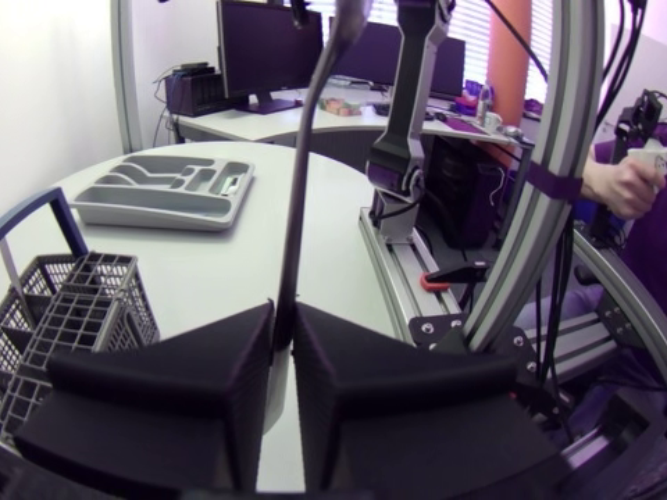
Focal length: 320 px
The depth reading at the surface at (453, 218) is 189 cm.
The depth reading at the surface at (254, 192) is 67 cm.
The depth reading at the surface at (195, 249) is 48 cm.
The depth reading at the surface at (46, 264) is 25 cm.
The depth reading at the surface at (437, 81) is 169 cm.
